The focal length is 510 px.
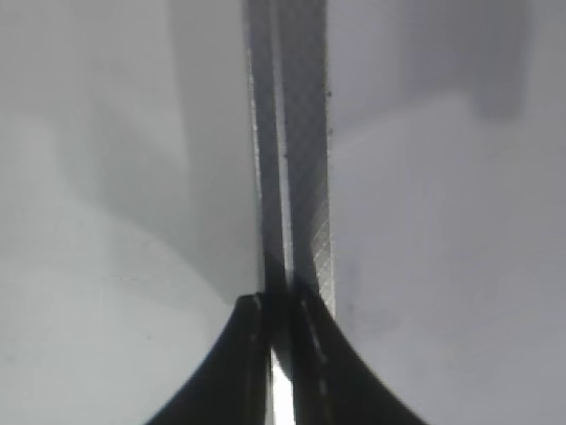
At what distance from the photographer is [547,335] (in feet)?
0.44

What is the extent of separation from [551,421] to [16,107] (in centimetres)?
15.5

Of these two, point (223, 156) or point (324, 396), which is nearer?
point (324, 396)

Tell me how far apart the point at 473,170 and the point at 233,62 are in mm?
60

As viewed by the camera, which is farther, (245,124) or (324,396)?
(245,124)

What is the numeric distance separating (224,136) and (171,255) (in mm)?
32

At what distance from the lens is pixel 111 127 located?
11.3 centimetres

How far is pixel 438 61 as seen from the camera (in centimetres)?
11.2

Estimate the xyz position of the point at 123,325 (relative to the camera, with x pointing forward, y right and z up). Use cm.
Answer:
(12.7, -3.9, -2.8)

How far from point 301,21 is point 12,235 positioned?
8.0cm

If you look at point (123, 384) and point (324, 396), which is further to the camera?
point (123, 384)

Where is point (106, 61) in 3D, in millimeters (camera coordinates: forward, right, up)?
(109, -38, 32)

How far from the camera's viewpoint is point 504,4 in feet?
0.36

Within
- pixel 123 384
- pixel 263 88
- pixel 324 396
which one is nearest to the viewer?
pixel 324 396

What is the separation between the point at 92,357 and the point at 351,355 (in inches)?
2.80

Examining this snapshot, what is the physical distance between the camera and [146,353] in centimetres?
13.0

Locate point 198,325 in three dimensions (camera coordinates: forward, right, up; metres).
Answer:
(0.128, -0.021, -0.028)

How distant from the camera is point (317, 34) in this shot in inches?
4.03

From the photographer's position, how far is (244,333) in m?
0.10

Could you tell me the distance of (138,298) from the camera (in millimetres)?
125

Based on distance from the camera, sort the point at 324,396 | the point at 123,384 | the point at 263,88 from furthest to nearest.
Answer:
the point at 123,384, the point at 263,88, the point at 324,396

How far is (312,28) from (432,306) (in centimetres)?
7.2

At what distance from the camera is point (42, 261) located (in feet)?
0.40
